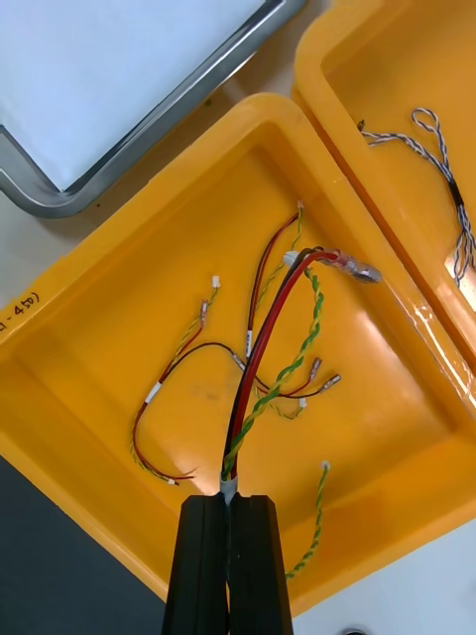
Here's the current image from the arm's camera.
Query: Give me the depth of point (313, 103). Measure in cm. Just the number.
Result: 21.5
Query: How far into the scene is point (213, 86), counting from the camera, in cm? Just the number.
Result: 24.6
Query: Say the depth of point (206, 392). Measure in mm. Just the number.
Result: 340
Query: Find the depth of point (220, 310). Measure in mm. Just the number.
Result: 317
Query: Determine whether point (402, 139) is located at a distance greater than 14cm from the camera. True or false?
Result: True.
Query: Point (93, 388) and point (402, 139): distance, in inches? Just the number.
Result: 12.3
